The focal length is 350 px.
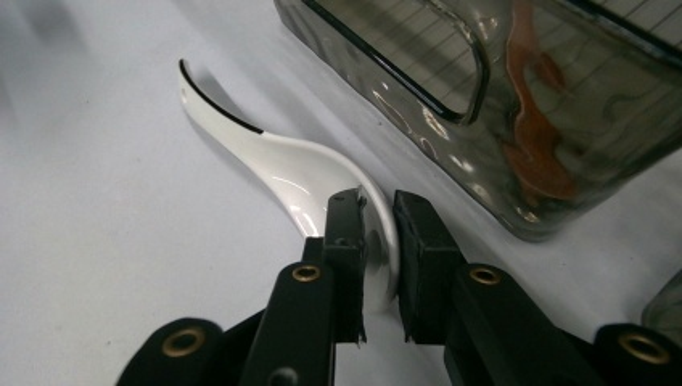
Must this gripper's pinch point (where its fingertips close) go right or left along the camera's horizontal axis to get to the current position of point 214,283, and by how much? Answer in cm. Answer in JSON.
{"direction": "left", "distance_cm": 5.3}

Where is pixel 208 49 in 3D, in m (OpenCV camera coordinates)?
(-0.064, -0.070, 0.168)

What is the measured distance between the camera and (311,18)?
128mm

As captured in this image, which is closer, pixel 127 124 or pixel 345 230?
pixel 345 230

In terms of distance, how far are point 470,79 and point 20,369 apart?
19.4 cm

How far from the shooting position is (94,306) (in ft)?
0.41

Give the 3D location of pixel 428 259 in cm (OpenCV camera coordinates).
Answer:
(1.8, 1.4, 7.3)

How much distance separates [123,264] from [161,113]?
0.07 metres

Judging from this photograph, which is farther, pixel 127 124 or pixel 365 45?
pixel 127 124

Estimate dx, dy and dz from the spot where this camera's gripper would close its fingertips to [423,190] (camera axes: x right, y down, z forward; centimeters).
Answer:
(2.0, -1.0, 0.9)

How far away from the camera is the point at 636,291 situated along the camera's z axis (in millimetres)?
98

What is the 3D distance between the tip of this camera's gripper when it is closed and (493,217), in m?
0.04

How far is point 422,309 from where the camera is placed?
0.08 metres

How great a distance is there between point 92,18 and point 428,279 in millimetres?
230

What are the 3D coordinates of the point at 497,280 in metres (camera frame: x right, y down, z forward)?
(0.030, 0.017, 0.067)

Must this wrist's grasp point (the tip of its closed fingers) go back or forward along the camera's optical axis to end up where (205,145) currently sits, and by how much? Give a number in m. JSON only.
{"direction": "forward", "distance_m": 0.033}

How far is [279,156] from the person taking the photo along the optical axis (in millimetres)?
115

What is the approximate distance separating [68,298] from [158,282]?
1.46 inches

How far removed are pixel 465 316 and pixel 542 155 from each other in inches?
1.52

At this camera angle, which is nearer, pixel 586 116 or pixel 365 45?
pixel 586 116

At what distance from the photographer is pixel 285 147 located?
112 mm

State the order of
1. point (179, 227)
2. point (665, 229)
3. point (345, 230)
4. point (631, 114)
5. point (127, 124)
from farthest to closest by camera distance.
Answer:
point (127, 124), point (179, 227), point (665, 229), point (345, 230), point (631, 114)

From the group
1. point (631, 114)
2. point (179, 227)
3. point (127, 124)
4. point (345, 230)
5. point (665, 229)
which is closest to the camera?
point (631, 114)

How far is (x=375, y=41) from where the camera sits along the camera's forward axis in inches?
5.91

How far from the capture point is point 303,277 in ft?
0.22

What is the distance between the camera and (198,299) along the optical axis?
0.12 m
